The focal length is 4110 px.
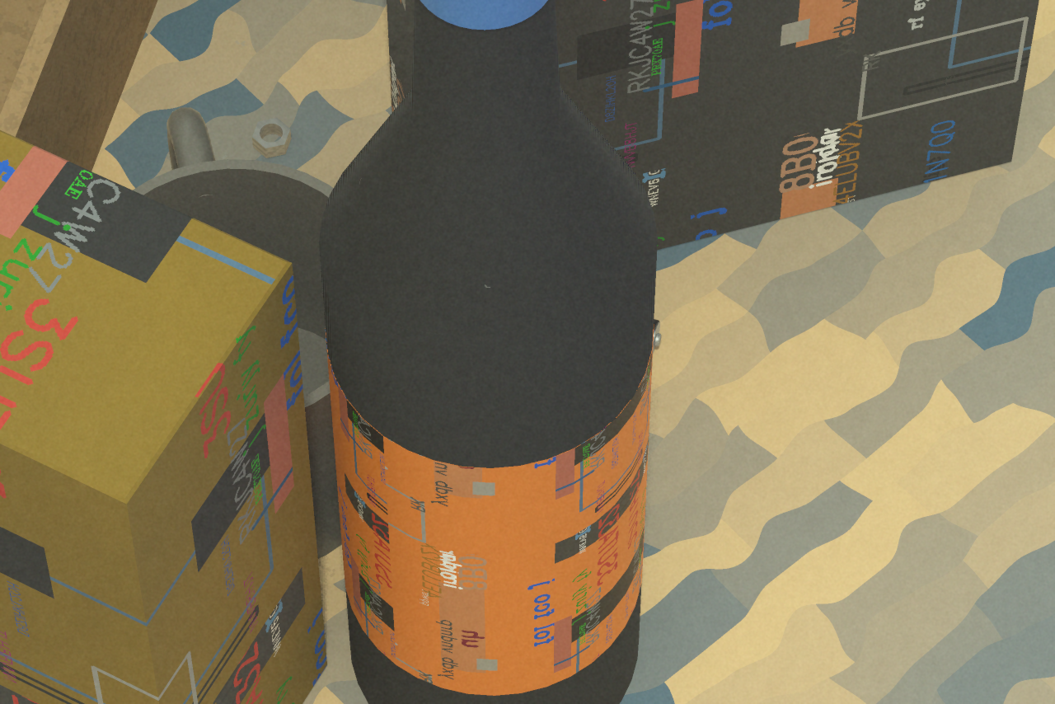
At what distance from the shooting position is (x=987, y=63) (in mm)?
1115

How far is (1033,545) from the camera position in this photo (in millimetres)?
1094

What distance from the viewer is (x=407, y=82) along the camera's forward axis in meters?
1.114

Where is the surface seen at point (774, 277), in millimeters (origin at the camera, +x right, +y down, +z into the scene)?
(68, -21, 1140)

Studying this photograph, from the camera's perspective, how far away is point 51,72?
109.5 cm

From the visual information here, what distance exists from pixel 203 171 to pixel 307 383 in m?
0.079

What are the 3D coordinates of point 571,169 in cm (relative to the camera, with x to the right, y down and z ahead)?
(0.9, -3.9, 88.3)

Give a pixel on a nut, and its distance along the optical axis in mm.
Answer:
(271, 129), 1164 mm

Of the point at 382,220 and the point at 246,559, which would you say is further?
the point at 246,559

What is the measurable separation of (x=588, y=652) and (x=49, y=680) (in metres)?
0.136

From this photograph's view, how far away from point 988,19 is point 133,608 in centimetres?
31.1

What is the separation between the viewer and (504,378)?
901 millimetres

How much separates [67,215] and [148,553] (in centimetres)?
7.9

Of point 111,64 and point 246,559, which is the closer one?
point 246,559

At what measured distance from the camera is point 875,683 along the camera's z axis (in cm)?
107.1

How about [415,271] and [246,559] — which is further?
[246,559]

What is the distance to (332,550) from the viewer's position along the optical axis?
1.093 meters

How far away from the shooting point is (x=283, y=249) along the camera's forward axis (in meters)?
1.095
